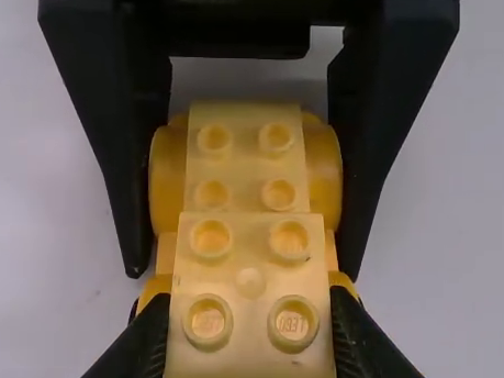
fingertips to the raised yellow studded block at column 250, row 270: Right 0.0 inches, up 0.6 inches, back 0.1 inches
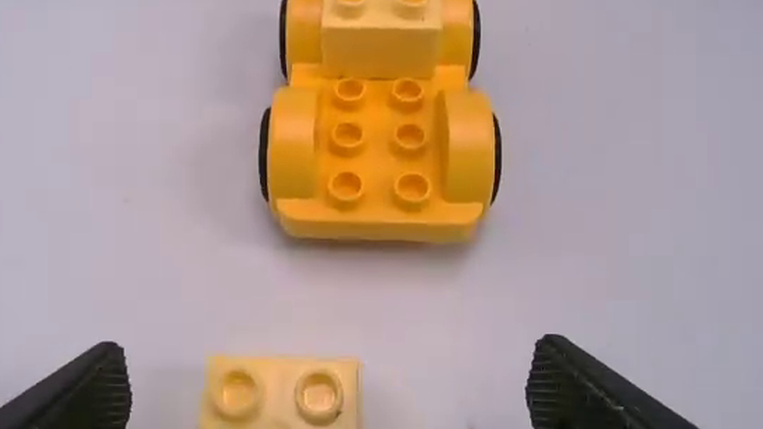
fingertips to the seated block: Right 0.6 inches, up 1.6 inches, forward 3.0 inches
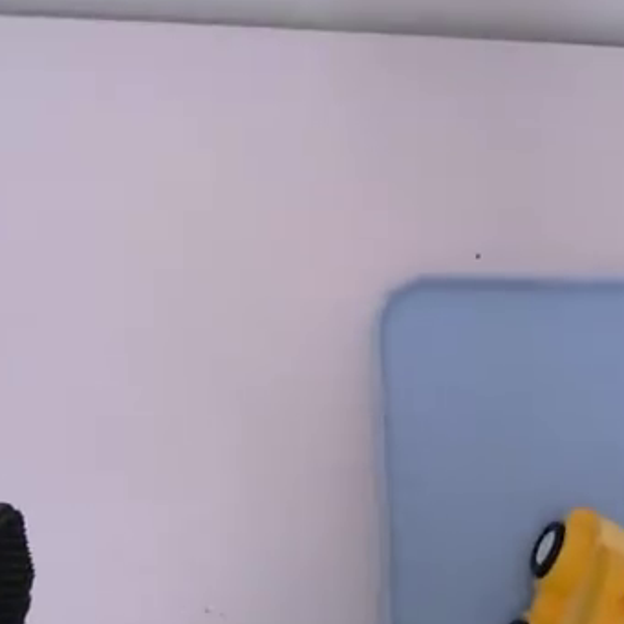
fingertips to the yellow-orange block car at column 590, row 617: Right 4.2 inches, down 7.2 inches, forward 5.3 inches
